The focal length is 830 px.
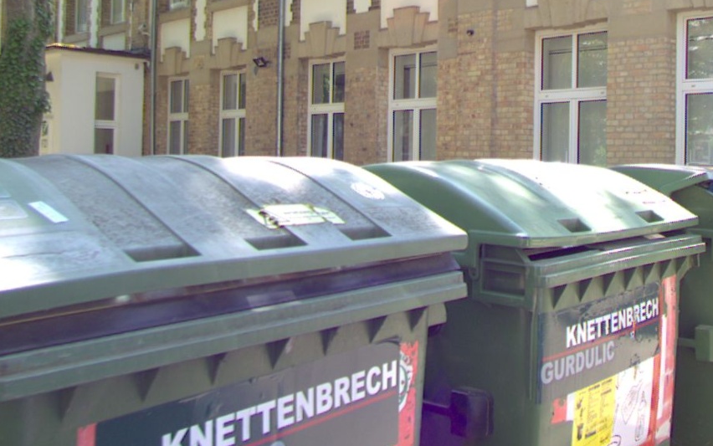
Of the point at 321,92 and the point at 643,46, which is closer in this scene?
the point at 643,46

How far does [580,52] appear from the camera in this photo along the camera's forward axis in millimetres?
11340

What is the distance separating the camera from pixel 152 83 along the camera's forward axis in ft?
61.1

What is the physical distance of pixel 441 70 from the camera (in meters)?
12.5

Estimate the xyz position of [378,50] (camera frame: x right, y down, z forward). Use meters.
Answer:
(0.36, -2.73, 13.49)

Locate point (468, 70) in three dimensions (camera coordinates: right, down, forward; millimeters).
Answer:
(1630, -2147, 12016)

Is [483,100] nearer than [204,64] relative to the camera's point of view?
Yes

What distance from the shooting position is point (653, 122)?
33.1ft

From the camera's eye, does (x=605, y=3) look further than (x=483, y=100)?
No

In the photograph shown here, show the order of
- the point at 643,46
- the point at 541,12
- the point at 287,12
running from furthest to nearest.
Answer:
the point at 287,12
the point at 541,12
the point at 643,46

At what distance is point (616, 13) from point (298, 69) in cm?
639

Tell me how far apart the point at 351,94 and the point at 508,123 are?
3303 millimetres

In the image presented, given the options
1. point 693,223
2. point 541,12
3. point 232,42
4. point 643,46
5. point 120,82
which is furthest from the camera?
point 120,82

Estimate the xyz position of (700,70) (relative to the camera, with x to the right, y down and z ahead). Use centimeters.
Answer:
(437, -186, 1040)

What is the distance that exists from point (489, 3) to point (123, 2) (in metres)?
11.7

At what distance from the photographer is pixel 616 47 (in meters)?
10.4

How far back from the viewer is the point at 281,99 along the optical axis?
1527cm

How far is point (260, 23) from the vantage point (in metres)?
15.6

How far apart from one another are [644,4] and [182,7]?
11157 mm

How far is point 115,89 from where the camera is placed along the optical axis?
18.6 m

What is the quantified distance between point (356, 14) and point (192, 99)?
5.22 metres

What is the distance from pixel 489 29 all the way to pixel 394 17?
1.97 meters

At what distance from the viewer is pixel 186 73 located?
1816cm
